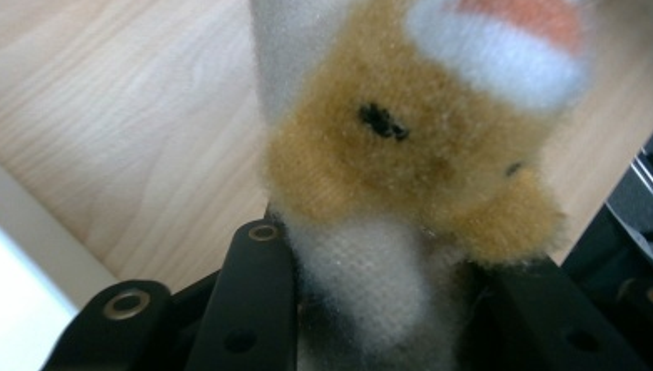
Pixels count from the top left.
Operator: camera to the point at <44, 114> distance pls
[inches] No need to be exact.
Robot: Roughly 8 inches.
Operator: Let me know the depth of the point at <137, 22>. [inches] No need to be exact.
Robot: Its depth is about 9 inches.
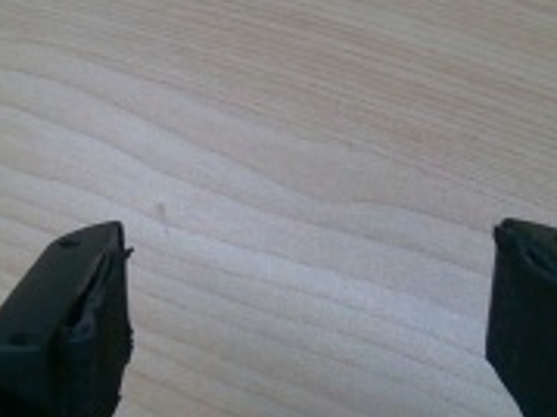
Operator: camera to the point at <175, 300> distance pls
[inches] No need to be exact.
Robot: Roughly 7 inches.
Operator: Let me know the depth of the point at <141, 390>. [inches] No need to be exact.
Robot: Its depth is about 6 inches.
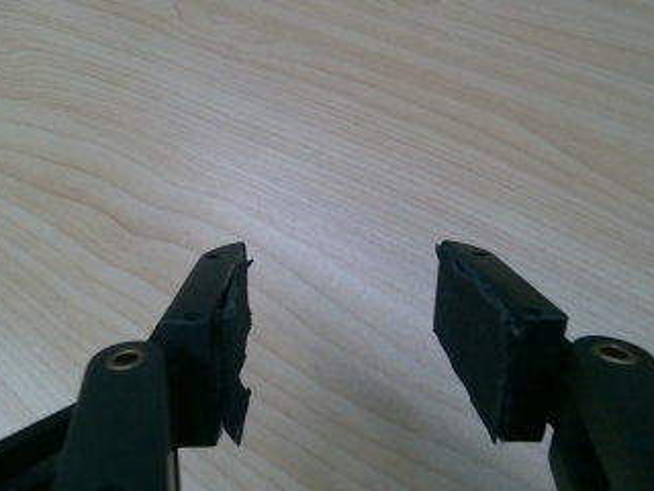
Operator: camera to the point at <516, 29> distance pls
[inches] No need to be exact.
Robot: Roughly 9 inches.
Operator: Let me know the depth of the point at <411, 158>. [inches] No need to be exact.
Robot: Its depth is about 7 inches.
